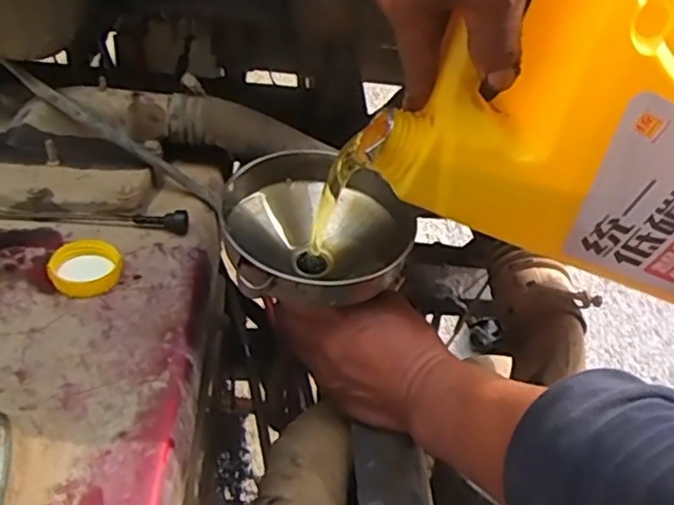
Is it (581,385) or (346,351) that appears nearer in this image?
(581,385)

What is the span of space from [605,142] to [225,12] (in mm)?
339

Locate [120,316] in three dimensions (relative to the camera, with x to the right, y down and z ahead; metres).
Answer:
(-0.147, 0.043, 0.428)

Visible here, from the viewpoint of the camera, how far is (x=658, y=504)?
238mm

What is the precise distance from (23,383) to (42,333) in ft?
0.130

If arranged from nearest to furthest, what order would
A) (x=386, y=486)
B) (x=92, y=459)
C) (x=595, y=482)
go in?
(x=595, y=482), (x=92, y=459), (x=386, y=486)

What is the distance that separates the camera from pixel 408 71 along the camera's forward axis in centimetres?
37.5

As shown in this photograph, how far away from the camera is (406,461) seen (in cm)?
45.5

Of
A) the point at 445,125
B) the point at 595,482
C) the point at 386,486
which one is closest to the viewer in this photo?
the point at 595,482

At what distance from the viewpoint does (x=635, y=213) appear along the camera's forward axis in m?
0.394

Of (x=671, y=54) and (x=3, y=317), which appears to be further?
(x=3, y=317)

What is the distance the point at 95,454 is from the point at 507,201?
28.4 centimetres

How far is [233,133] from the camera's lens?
21.58 inches

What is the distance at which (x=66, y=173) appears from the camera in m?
0.509

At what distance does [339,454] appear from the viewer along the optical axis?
469 mm

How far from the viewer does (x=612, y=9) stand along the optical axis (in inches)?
13.06

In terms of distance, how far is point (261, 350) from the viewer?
967mm

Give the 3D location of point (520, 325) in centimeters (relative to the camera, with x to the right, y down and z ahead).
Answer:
(15.3, 6.1, 52.9)

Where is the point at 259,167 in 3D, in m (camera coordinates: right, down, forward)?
(-0.059, -0.064, 0.478)

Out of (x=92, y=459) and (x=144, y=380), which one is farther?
(x=144, y=380)

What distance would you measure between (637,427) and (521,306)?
0.852ft

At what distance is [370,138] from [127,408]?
0.738 ft

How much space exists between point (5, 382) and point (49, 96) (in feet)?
0.819
